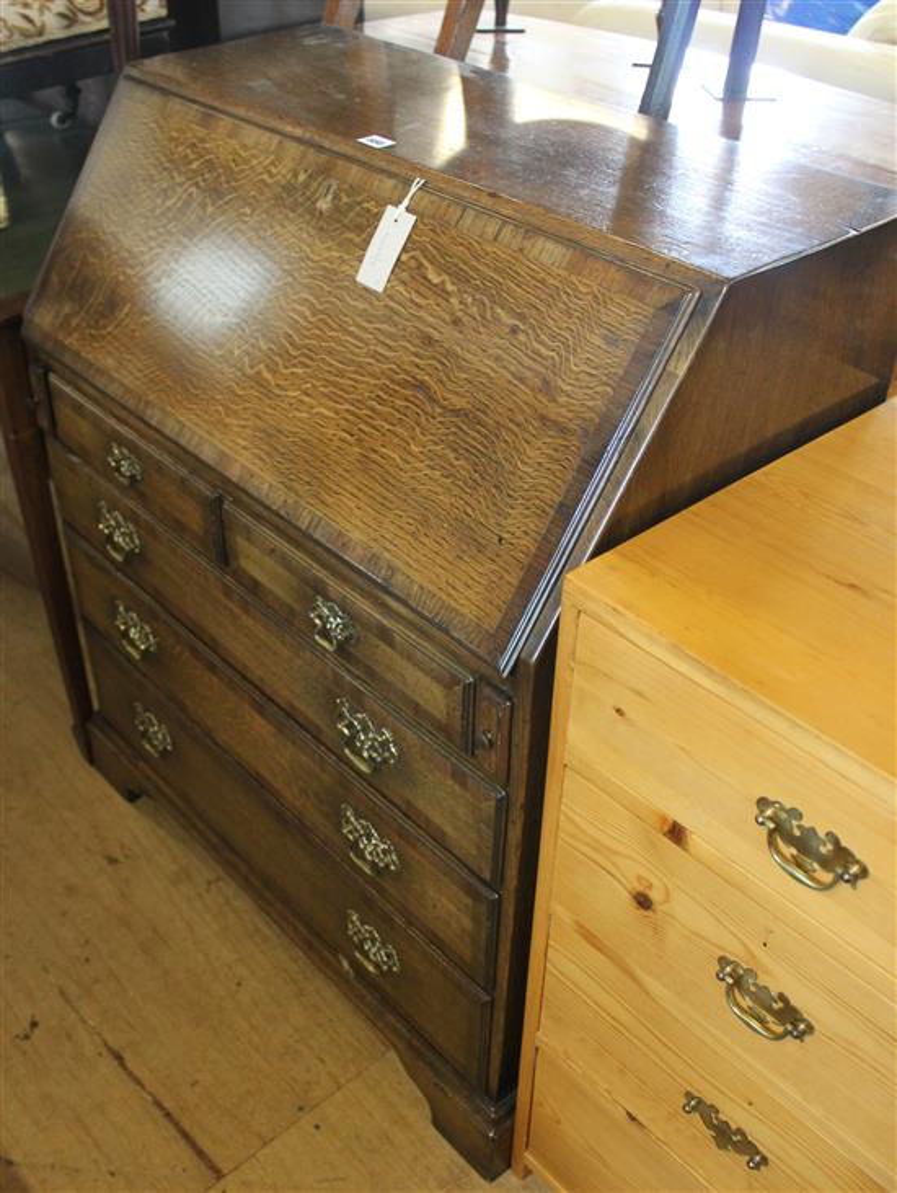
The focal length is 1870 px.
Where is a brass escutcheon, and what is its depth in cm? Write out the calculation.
Position in the image: (808, 849)
Edges: (757, 810), (855, 886)
Apparent size = √((855 − 757)² + (886 − 810)²) = 124 px
Real size ≈ 10.1 cm
Depth = focal length × real size / apparent size = 1870 × 10.1 / 124 = 152.3 cm
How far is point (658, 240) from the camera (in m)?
1.685
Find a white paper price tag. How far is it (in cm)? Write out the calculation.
Position in the image: (388, 242)
Edges: (367, 286), (418, 178)
Apparent size = √((418 − 367)² + (286 − 178)²) = 119 px
Real size ≈ 11.8 cm
Depth = focal length × real size / apparent size = 1870 × 11.8 / 119 = 185.4 cm
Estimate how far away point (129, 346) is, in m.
2.089
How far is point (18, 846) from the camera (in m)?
2.521
